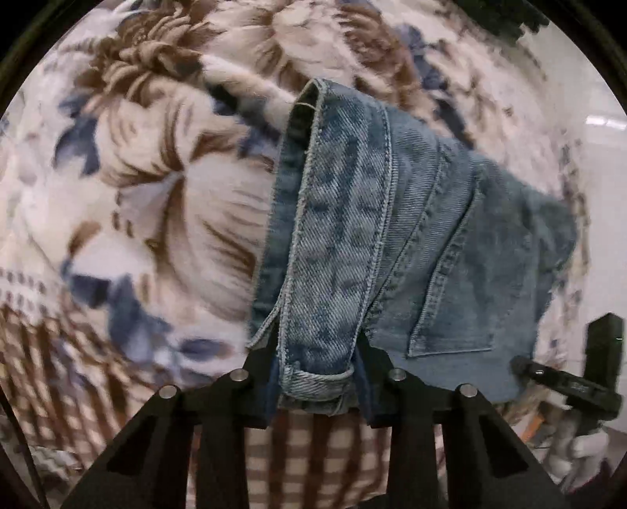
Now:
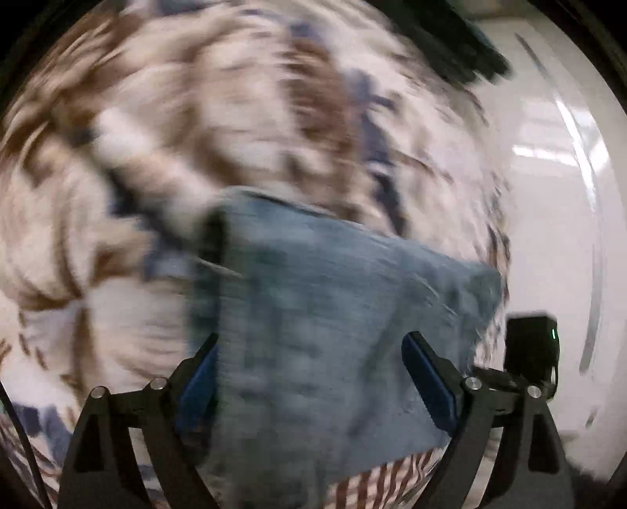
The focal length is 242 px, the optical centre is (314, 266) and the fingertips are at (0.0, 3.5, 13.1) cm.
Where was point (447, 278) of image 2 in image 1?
[518, 189]
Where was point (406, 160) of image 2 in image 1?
[464, 92]
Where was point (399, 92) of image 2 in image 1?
[448, 40]
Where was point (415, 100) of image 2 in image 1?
[464, 47]
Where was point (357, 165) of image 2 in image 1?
[415, 90]
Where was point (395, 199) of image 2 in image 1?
[459, 122]
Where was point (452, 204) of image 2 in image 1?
[517, 139]
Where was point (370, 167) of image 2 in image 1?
[429, 92]
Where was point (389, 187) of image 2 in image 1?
[450, 111]
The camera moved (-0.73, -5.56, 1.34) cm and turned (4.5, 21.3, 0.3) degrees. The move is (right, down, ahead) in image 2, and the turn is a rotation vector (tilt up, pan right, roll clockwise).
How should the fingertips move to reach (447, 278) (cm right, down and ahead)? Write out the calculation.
Match in image 1: (518, 189)
Lens distortion: too large to triangulate
Depth ≈ 19.3 cm
Right of the camera ≈ 11.9 cm
Down from the camera ≈ 1.0 cm
From the fingertips = (right, down, depth) − fingertips = (11.9, 1.0, 19.3) − (0.0, 3.5, 13.1) = (11.9, -2.5, 6.2) cm
Between the fingers? no
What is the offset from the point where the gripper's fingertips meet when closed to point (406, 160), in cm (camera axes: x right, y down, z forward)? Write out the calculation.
Match in image 1: (464, 92)
Lens distortion: too large to triangulate
Depth ≈ 18.3 cm
Right of the camera ≈ 7.9 cm
Down from the camera ≈ -9.1 cm
From the fingertips = (right, down, depth) − fingertips = (7.9, -9.1, 18.3) − (0.0, 3.5, 13.1) = (7.9, -12.6, 5.2) cm
Between the fingers? no
